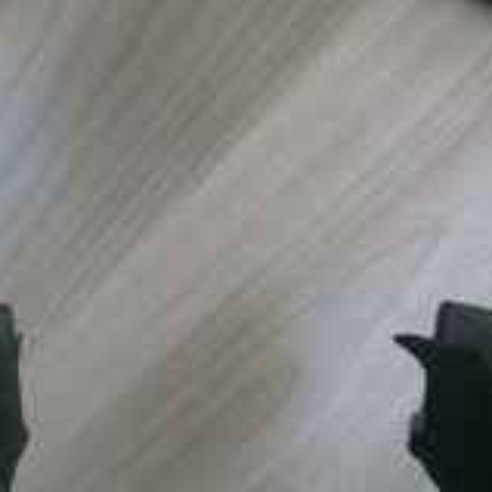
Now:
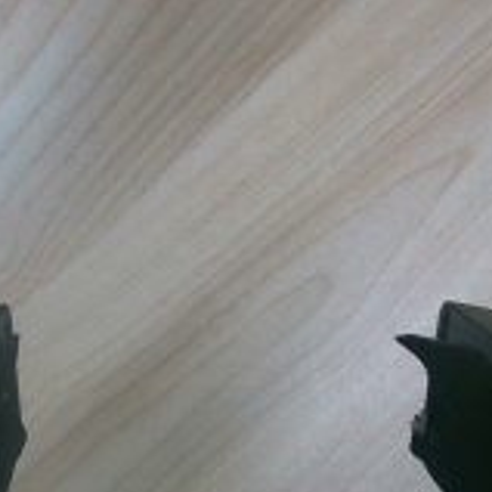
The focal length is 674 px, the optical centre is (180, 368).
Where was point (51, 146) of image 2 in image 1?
out of view
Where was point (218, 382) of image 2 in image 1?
[183, 480]
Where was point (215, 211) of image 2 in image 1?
[172, 303]
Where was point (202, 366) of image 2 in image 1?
[166, 465]
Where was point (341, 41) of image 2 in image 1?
[301, 113]
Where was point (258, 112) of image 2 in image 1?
[214, 195]
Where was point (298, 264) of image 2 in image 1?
[263, 354]
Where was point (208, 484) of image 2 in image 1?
out of view
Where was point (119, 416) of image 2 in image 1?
out of view
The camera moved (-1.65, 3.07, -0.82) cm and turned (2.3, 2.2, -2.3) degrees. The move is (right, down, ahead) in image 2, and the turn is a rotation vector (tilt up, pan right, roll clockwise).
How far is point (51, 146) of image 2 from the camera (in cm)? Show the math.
Same point in image 1: out of view, so can't triangulate
Depth by eye ~ 16.9 cm
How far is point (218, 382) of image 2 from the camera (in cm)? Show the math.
Same point in image 1: (183, 480)
Lens distortion: small
With the camera's turn undone = (183, 480) rotated by (-2.3, -2.2, 2.3) degrees = (152, 508)
Disparity in y = 508 - 382 = 126 px
Pixels from centre = 508 - 368 = 140 px
Depth = (focal length * move down - pixels from centre * move ahead) / disparity = (674 * 3.07 - 140 * (-0.82)) / 126 = (2069.18 - (-114.8)) / 126 = 2183.98 / 126 = 17.3 cm
